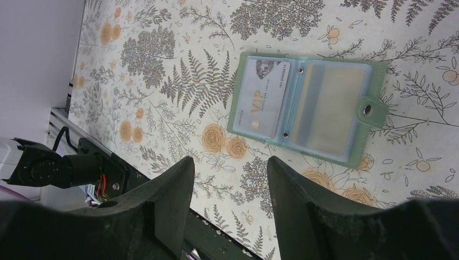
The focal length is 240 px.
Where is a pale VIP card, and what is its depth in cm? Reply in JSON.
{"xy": [267, 71], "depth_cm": 27.0}
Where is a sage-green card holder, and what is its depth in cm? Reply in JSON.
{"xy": [308, 108], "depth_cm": 24.4}
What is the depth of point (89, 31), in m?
0.534
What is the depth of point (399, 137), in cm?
20.8
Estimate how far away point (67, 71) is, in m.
0.639
